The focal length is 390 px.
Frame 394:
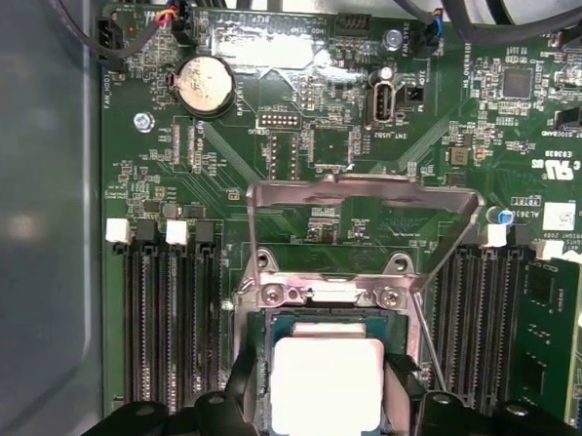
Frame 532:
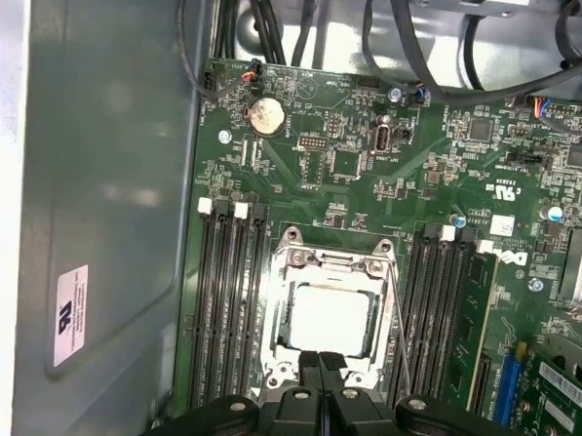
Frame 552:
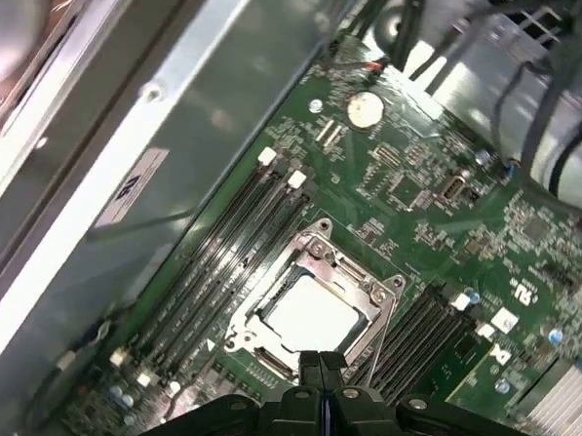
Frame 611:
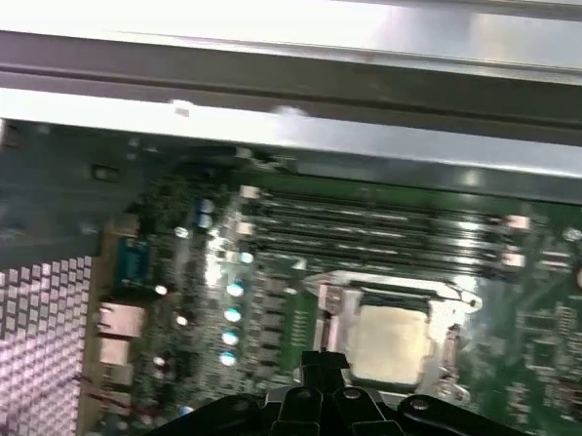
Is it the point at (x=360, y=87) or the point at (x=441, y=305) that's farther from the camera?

point at (x=441, y=305)

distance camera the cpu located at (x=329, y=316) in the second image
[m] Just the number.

0.23

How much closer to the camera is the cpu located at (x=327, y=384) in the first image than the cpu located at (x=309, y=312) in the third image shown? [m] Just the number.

0.08

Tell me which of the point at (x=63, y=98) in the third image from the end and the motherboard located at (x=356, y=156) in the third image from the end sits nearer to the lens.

point at (x=63, y=98) in the third image from the end

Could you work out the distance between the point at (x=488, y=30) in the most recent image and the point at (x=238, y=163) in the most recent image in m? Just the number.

0.18

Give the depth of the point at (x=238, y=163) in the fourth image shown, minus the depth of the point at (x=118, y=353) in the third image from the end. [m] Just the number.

0.05

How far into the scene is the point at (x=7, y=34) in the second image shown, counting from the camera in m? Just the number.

0.08

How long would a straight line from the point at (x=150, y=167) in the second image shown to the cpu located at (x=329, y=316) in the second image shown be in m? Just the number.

0.13

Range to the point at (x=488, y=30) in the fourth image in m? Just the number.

0.25

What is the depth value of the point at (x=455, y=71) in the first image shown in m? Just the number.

0.15

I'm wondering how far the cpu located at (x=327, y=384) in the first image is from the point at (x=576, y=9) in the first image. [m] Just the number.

0.17

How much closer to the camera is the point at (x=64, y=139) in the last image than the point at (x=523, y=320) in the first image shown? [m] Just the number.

0.03

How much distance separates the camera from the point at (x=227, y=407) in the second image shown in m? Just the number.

0.11

